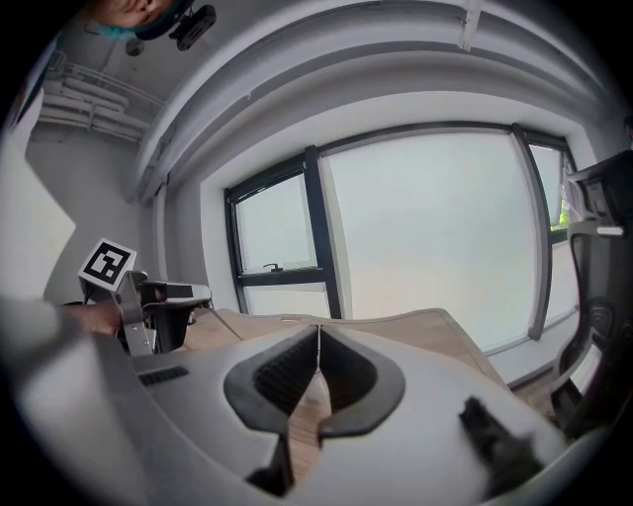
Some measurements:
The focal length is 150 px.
Q: For the log: distance between pixel (387, 123) and pixel (301, 267)?
A: 30.5 cm
B: 116.2 cm
C: 74.4 cm
D: 47.7 cm
A: B
Q: Work out how far pixel (301, 267) is from the camera's viewpoint.
A: 11.1 cm
B: 51.7 cm
C: 111.6 cm
D: 24.0 cm
A: C
Q: Check which of pixel (297, 193) and pixel (387, 123) is farther from the camera.
A: pixel (297, 193)
B: pixel (387, 123)
A: A
Q: Determine the additional camera distance of pixel (225, 207) over pixel (303, 189).
A: 8.1 cm
B: 5.2 cm
C: 12.7 cm
D: 19.7 cm
A: D
